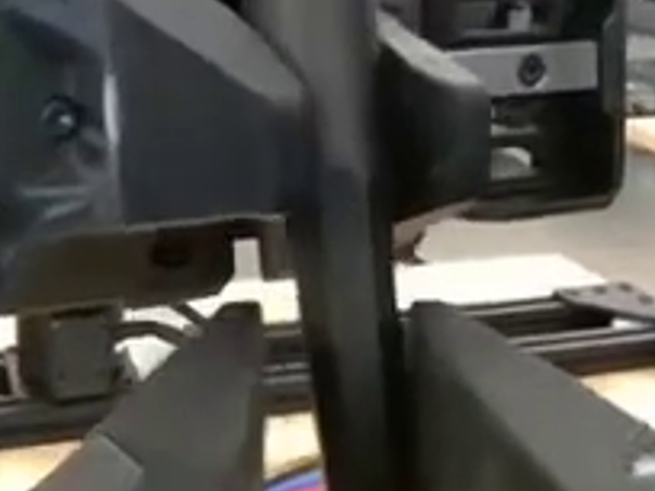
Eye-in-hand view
[request] How far does the camera sit from pixel (x=4, y=348) (mm)?
[reply] 587 mm.
[request] Compute the depth of pixel (x=187, y=361) in camera coordinates. [mm]
[reply] 88 mm.
[request] Next: pixel (x=361, y=454) or pixel (x=11, y=377), which is closer to the camera?
[reply] Pixel (x=361, y=454).
[request] How far is pixel (x=81, y=248) from where the picture was taken (mm)?
[reply] 145 mm.
[request] i need the depth for pixel (x=518, y=277)
[mm]
[reply] 765 mm.
